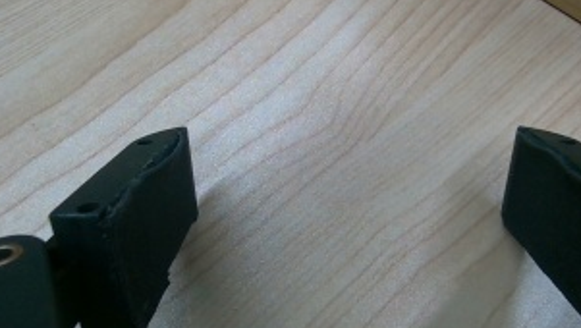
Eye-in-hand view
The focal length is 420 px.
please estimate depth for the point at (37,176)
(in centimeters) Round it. 11 cm
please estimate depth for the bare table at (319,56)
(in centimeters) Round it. 12 cm
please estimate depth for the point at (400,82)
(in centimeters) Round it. 12 cm
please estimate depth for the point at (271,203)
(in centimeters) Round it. 10 cm
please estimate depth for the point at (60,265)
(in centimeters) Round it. 6 cm
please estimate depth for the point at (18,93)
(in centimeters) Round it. 12 cm
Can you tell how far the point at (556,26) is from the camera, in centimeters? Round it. 12 cm
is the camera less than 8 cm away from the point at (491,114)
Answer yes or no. No
